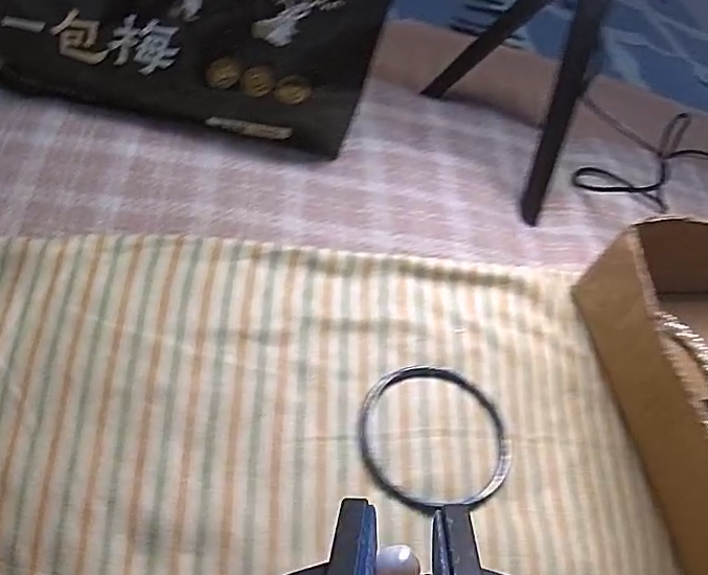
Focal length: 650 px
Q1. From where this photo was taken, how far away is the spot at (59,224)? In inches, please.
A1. 12

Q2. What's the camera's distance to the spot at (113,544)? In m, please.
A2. 0.22

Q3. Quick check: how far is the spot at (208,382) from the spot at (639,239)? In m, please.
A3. 0.23

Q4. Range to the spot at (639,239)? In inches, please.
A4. 13

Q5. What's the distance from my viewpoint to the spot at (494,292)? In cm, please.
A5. 34

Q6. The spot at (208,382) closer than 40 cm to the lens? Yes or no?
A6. yes

